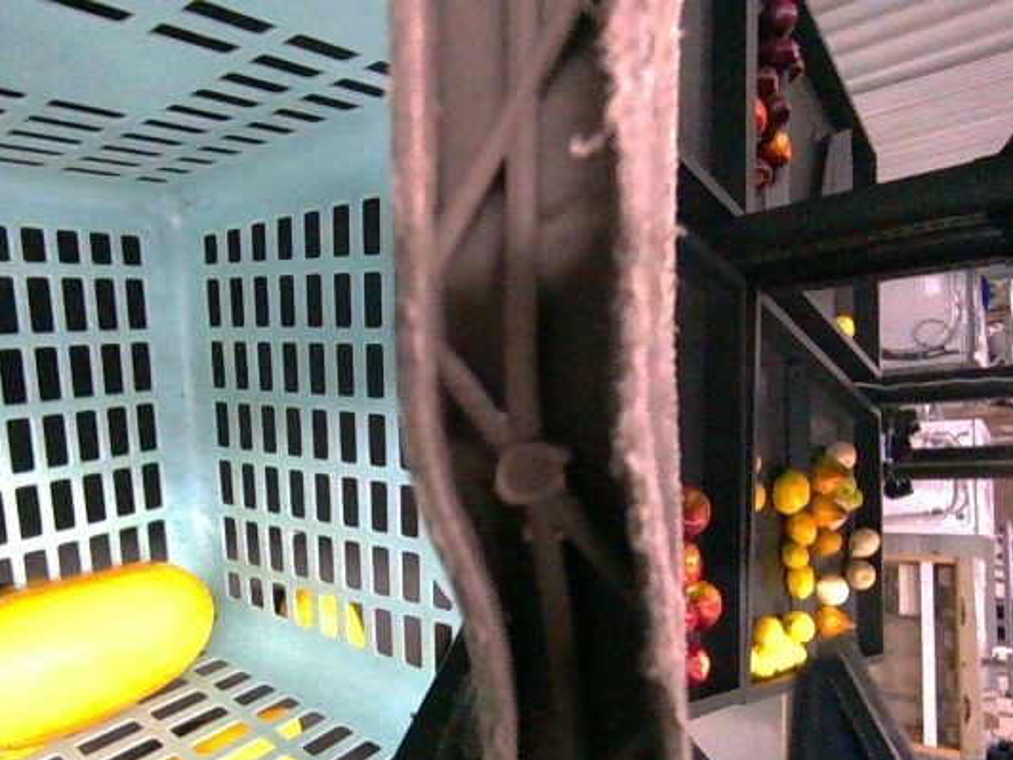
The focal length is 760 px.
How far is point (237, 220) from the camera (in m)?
0.306
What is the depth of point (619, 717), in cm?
6.0
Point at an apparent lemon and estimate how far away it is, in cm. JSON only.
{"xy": [56, 648], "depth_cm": 27.3}
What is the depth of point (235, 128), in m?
0.244
